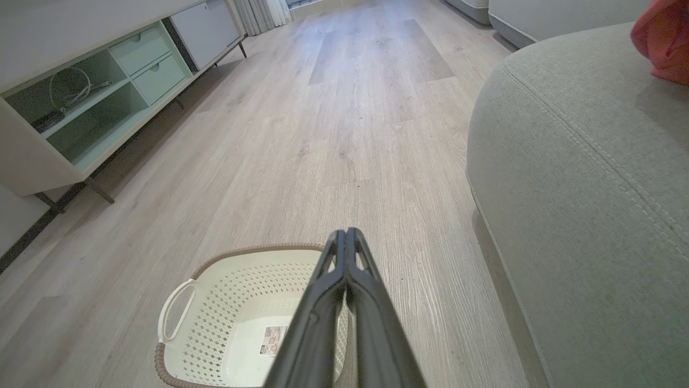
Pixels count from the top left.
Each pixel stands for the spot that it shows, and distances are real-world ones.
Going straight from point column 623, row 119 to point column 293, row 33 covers 328 centimeters.
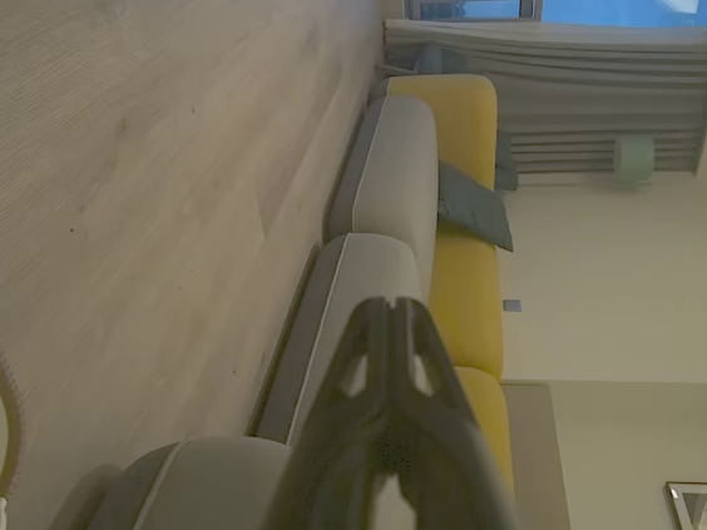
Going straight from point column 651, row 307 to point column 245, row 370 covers 242 centimeters.
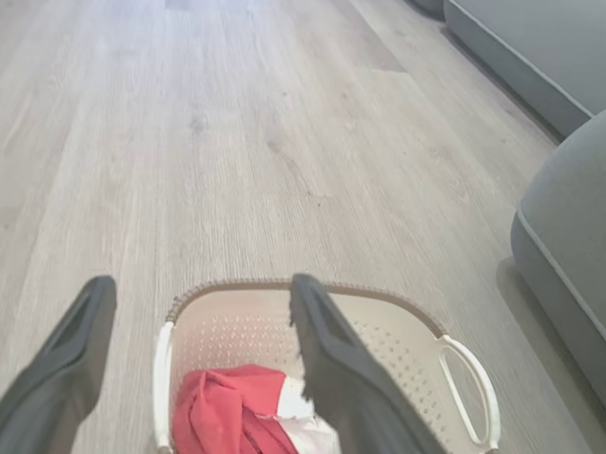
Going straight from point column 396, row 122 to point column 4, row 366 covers 103 centimeters.
